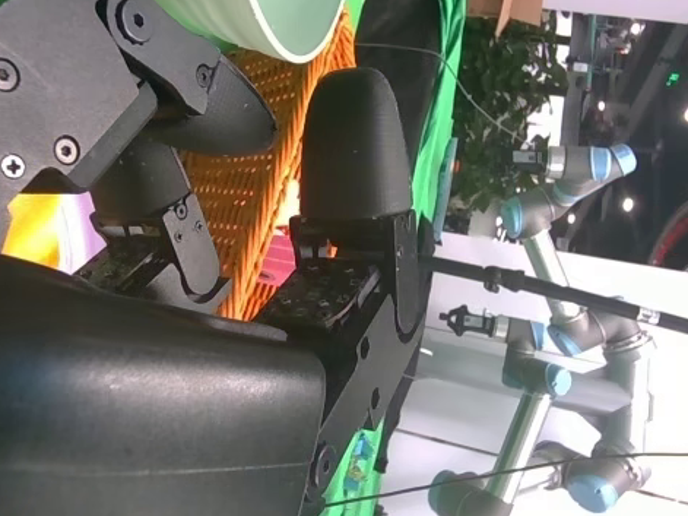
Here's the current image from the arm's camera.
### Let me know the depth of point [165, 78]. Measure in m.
0.11

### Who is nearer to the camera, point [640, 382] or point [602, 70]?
point [640, 382]

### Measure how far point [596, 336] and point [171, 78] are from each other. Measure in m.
1.77

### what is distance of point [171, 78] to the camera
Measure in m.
0.11

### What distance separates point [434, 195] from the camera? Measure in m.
1.61

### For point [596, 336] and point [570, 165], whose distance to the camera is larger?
point [596, 336]

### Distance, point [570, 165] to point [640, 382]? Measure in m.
0.77

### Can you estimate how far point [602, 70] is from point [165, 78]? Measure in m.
5.66

